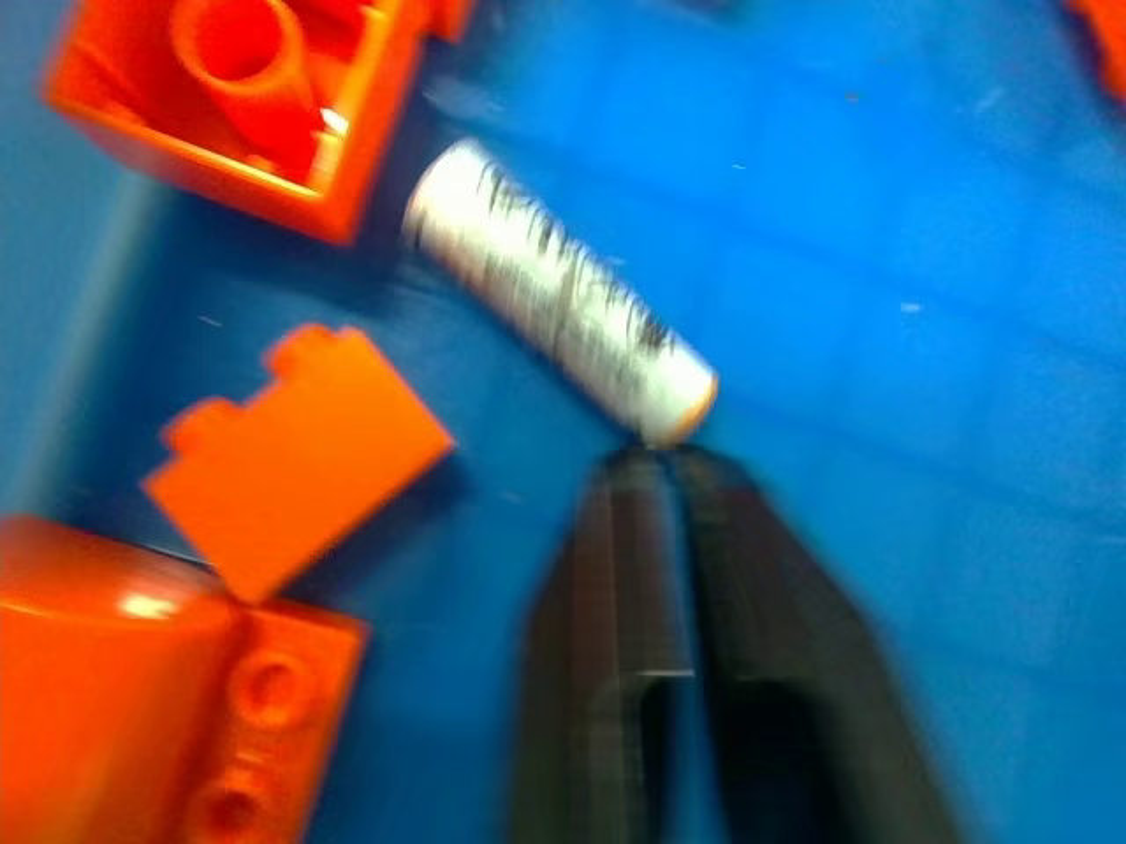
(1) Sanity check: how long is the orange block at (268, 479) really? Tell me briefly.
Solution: Roughly 0.031 m at its longest.
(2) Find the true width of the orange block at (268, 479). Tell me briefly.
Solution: Best guess: 0.020 m.
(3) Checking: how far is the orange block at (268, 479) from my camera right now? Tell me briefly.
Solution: Around 0.083 m.
